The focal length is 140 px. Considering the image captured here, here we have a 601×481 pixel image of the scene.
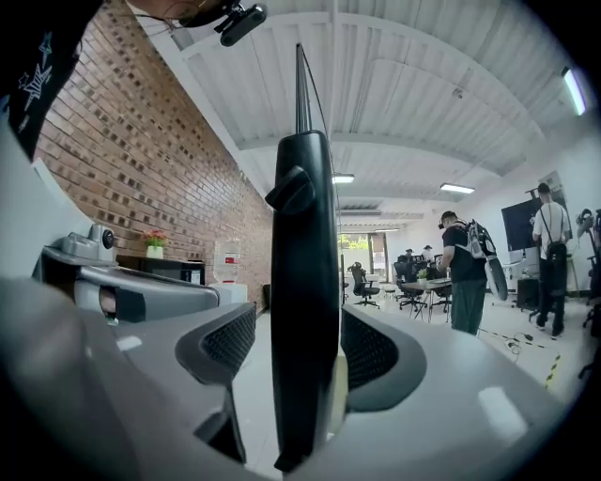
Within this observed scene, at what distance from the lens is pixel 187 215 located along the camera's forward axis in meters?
0.89

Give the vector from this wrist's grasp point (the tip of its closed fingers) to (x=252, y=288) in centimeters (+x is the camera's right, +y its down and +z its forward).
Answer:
(-70.3, 75.0, 189.3)

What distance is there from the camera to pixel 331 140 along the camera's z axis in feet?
5.08

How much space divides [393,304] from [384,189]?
256.9 centimetres

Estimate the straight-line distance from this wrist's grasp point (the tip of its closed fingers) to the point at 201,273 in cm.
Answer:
72.8

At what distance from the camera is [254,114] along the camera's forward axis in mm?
1284

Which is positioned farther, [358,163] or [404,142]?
[358,163]

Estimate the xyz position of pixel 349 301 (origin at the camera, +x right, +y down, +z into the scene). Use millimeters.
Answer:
(1217, 1582, 3135)

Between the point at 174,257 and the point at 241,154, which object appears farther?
the point at 241,154

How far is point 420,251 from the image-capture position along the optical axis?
3668 millimetres

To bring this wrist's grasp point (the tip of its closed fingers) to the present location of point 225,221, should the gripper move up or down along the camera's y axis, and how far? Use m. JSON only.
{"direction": "up", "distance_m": 0.207}

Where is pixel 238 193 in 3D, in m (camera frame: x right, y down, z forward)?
(-0.769, -0.523, 1.662)

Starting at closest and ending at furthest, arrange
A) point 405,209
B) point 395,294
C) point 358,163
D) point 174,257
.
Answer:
1. point 174,257
2. point 358,163
3. point 395,294
4. point 405,209

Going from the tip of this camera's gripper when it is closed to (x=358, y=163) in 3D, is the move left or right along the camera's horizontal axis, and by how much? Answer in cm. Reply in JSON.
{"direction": "right", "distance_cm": 100.7}

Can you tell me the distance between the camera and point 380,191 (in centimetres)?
289.7

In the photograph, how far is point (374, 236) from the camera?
4341mm

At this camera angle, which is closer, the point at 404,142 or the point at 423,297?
the point at 404,142

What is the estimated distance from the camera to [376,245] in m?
4.29

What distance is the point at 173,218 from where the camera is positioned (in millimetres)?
764

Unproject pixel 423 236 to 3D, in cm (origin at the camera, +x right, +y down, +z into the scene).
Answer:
(396.2, 2.2, 365.2)

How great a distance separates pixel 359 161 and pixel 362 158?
0.09 metres

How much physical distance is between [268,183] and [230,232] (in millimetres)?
1632

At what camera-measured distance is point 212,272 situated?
1.17 metres

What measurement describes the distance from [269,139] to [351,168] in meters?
1.47

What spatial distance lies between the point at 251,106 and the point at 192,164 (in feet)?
3.13

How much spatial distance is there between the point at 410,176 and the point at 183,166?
3.49 m

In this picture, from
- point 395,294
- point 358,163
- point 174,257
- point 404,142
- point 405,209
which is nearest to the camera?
point 174,257
